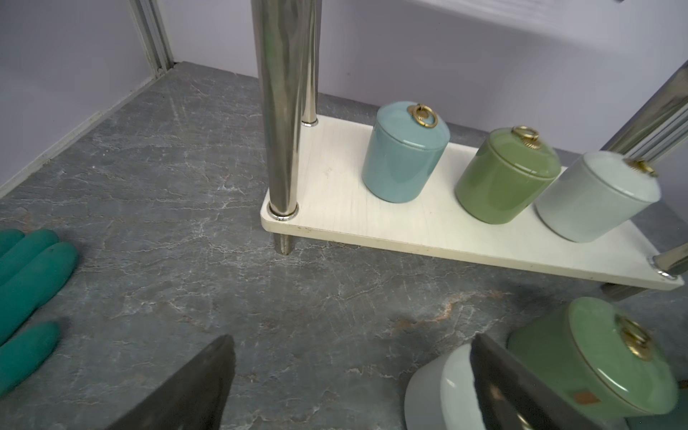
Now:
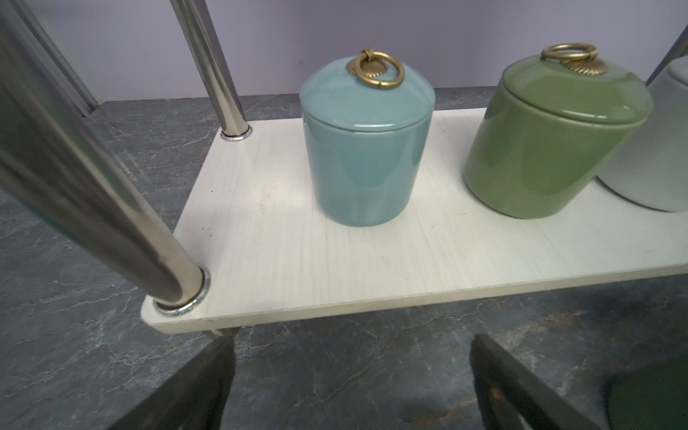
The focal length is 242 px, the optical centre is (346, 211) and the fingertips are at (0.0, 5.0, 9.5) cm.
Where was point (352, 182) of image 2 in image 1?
[392, 172]
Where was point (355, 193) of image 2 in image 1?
[390, 181]
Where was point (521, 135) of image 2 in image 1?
[492, 172]
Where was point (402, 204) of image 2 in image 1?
[415, 195]
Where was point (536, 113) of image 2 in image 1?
[502, 161]
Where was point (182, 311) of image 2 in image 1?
[284, 219]
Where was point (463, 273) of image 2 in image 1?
[443, 240]
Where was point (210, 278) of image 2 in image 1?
[298, 206]
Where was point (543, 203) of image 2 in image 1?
[497, 215]
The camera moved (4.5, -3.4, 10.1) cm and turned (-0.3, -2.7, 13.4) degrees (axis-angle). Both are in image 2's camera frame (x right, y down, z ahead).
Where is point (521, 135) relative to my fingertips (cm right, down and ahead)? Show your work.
Match in image 1: (492, 172)
Lens distortion: small
With the camera's turn undone = (492, 172) rotated by (0.3, 2.7, -13.4) degrees = (494, 134)
Disparity in x = 494 − 521 = -27 px
Pixels from centre = 494 − 346 = 148 px
Depth = (focal length × move right − pixels from centre × move ahead) / disparity = (242 × 4.5 − 148 × 10.1) / (-27) = (1089 − 1494.8) / (-27) = -405.8 / (-27) = 15.0 cm
Right of the camera ≈ 10.8 cm
Down from the camera ≈ -4.5 cm
Offset = (right, down, depth) − fingertips = (10.8, -4.5, 15.0) − (0.0, 5.0, 9.5) = (10.8, -9.5, 5.5) cm
Between the fingers? no
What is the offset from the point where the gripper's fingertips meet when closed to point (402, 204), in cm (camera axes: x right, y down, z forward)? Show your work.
Match in image 1: (415, 195)
Lens distortion: small, but non-square pixels can throw off triangulation
Depth by eye ≈ 16.5 cm
Right of the camera = (x − centre x) × depth / focal length = (402 − 346) × 16.5 / 242 = 3.8 cm
Down from the camera = (y − centre y) × depth / focal length = (204 − 211) × 16.5 / 242 = -0.5 cm
Offset = (right, down, depth) − fingertips = (3.8, -0.5, 16.5) − (0.0, 5.0, 9.5) = (3.8, -5.5, 7.0) cm
Between the fingers? no
